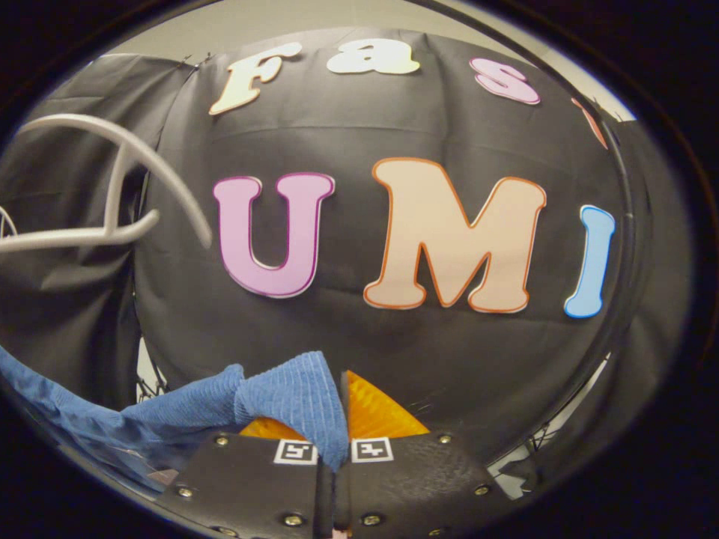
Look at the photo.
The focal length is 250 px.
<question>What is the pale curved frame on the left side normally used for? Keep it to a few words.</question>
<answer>Probably hanging clothes</answer>
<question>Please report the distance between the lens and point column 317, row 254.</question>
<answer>It's roughly 17.7 inches from the lens.</answer>
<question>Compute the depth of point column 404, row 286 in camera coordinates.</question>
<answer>About 17.2 inches.</answer>
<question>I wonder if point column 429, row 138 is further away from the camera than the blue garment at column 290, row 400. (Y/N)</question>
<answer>Y</answer>
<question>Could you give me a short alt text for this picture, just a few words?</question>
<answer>Gripper holding blue fabric before colorful letters</answer>
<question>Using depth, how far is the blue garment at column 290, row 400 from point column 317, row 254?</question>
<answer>That's roughly 14.9 inches.</answer>
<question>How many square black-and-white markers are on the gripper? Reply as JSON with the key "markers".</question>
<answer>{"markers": 2}</answer>
